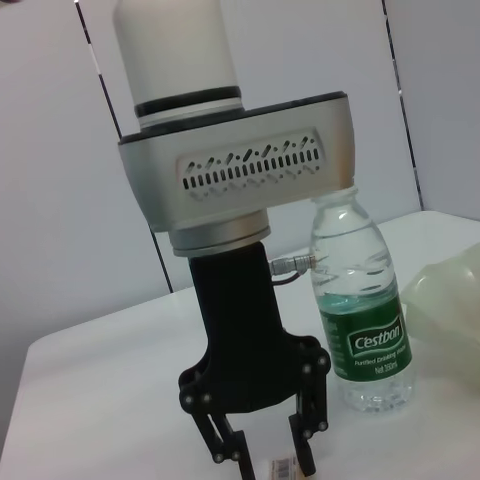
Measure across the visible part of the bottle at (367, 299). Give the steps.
True size: about 5.6 cm
Opposite edges: (320, 310), (397, 293)
Size in pixels = sqrt((397 - 320)^2 + (310 - 293)^2) = 79 px
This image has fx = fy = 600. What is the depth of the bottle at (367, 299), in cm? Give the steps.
Distance = focal length * true size / size in pixels = 600 * 5.6 / 79 = 42.5 cm
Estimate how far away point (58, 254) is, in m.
0.814
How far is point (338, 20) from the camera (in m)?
0.855
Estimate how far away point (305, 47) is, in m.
0.850
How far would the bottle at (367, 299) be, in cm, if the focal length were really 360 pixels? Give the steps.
Distance = focal length * true size / size in pixels = 360 * 5.6 / 79 = 25.5 cm
